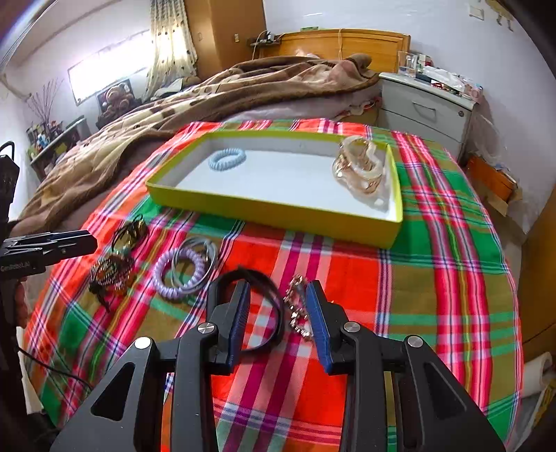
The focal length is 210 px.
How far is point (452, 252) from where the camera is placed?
0.502ft

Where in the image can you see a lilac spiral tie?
(176, 274)

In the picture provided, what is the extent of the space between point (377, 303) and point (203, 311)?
0.428 ft

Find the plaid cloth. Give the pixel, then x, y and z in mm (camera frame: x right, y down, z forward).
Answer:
(434, 278), at (134, 38, 142)

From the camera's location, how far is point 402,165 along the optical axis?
0.25 m

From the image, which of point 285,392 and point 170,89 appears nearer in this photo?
point 285,392

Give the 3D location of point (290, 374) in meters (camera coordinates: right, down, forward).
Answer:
(0.009, 0.089, 0.115)

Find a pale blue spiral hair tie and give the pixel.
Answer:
(227, 158)

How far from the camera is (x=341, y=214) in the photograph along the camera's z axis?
15.8 cm

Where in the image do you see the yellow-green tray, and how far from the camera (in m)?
(278, 215), 0.184 m

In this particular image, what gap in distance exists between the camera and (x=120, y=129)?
2.947 feet

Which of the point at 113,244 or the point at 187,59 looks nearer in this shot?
the point at 113,244

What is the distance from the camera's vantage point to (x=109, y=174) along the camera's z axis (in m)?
0.44

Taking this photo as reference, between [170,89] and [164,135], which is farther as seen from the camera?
[170,89]

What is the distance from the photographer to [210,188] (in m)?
0.25

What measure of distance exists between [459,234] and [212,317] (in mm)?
238

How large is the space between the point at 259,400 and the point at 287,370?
28 mm

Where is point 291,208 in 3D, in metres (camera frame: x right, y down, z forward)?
(0.012, -0.020, 0.172)

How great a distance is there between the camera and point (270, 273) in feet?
0.55

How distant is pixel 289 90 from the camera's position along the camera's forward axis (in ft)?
1.93

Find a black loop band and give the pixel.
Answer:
(259,305)

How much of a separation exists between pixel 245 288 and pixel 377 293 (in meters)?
0.10
